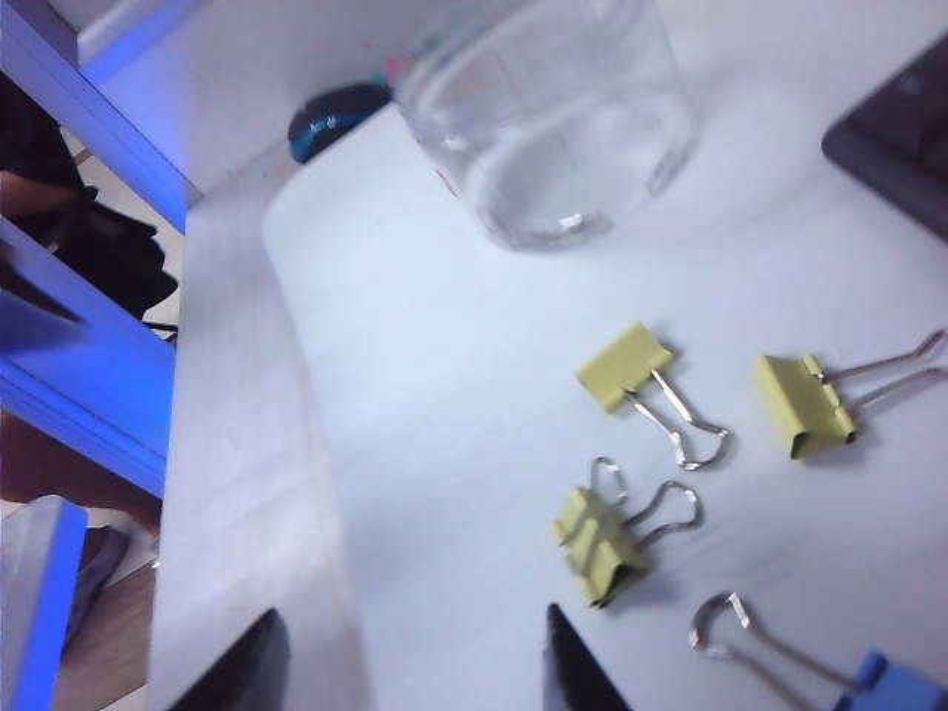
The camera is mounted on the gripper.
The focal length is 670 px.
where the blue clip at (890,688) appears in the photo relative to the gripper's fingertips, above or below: below
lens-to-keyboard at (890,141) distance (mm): 188
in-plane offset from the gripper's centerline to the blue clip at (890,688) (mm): right by 84, then down by 35
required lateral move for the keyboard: right
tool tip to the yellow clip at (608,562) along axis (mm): 53
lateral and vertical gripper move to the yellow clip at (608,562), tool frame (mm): right by 39, then down by 49
